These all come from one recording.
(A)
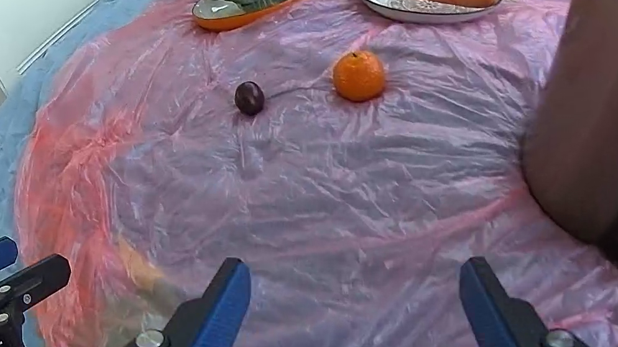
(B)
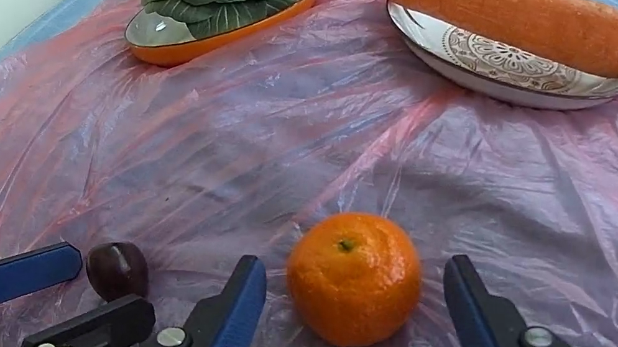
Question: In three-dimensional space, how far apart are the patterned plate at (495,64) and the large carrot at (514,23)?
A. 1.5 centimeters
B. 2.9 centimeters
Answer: B.

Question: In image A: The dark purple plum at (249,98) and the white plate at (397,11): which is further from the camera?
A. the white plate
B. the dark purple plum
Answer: A.

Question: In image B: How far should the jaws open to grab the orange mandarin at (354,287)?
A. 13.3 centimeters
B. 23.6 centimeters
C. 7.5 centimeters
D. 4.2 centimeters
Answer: D.

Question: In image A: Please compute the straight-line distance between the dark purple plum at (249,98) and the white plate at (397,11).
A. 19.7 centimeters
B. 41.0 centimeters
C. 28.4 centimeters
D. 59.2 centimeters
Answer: A.

